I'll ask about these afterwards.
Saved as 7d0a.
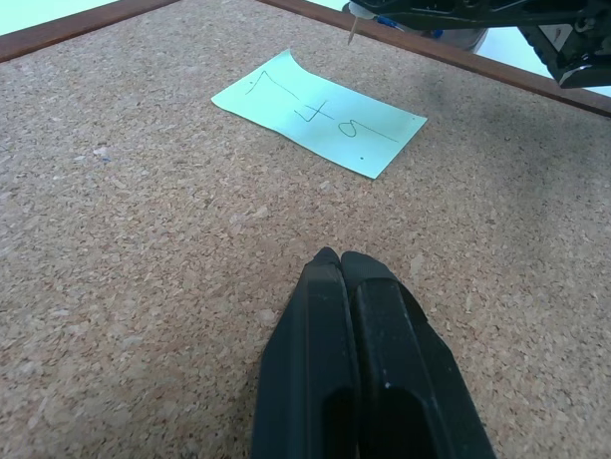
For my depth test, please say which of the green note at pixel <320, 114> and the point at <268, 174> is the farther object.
The green note at pixel <320, 114>.
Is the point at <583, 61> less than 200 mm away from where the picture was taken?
Yes.
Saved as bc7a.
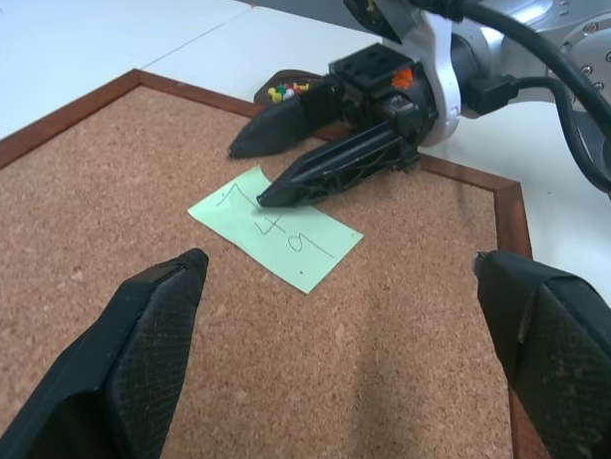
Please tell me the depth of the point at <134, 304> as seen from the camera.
~71 mm.
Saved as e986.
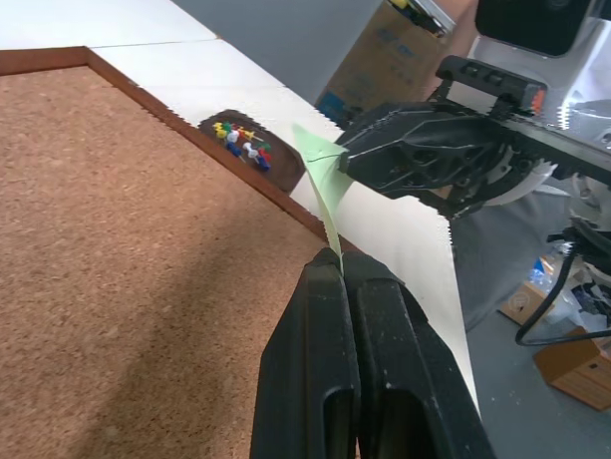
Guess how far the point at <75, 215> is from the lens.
~173 mm.
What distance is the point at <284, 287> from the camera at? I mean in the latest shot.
~220 mm.
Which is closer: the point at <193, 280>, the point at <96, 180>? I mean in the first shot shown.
The point at <193, 280>.
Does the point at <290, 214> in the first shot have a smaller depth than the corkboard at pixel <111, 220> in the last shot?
Yes.
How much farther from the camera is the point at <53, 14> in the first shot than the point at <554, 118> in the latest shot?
50 mm.
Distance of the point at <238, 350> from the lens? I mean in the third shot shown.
~173 mm.
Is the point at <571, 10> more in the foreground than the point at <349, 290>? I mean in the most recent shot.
No.
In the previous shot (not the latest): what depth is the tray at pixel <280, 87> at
~311 mm.
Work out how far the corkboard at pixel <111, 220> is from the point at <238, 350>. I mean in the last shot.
~85 mm.
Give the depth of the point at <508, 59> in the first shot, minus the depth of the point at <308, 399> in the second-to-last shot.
94 mm.
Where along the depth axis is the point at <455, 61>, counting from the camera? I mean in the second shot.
~204 mm.
